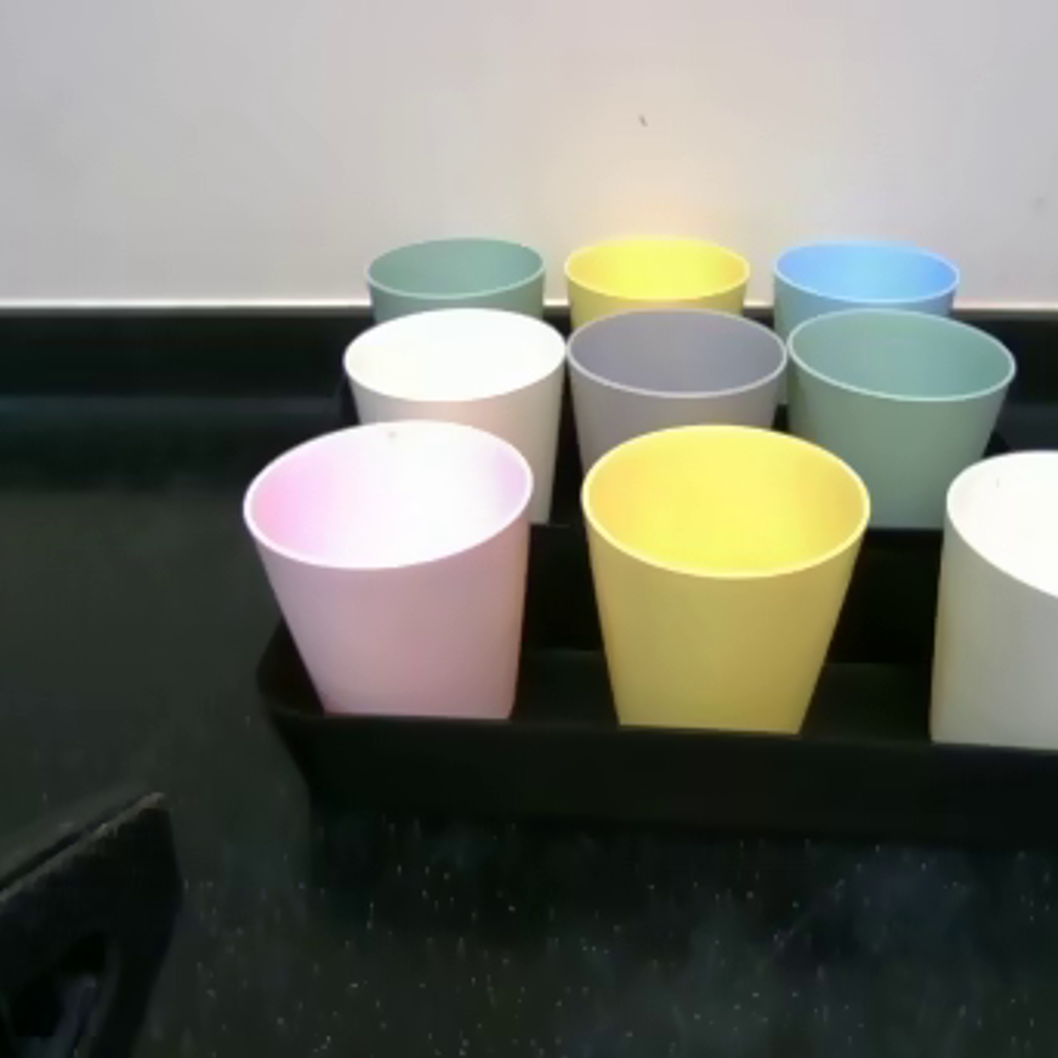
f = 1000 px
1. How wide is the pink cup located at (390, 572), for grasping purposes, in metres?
About 0.070 m.
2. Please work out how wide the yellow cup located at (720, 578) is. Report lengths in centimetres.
About 6.6 cm.
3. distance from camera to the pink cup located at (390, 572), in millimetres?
About 250 mm.
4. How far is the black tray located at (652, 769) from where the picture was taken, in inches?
About 10.7 in.
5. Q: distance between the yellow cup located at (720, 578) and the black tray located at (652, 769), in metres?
About 0.061 m.
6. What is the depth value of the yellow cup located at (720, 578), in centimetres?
About 24.4 cm.
